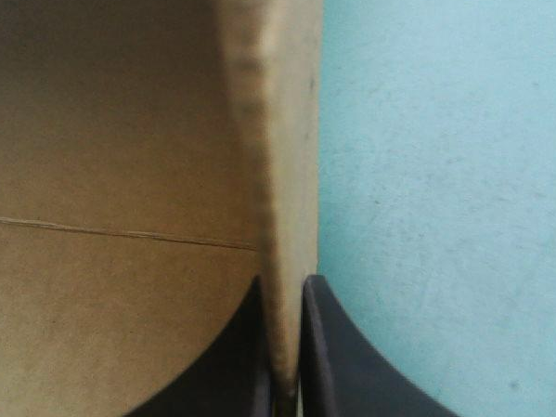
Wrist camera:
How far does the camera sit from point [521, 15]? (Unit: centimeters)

Somewhere near 28.2cm.

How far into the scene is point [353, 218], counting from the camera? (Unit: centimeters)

It's 26.6cm away.

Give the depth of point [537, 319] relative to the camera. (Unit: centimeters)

Point [537, 319] sits about 23.8cm away.

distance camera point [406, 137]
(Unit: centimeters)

About 27.3cm.

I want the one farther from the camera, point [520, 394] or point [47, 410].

Point [520, 394].

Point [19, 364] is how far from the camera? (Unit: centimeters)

20.2cm.

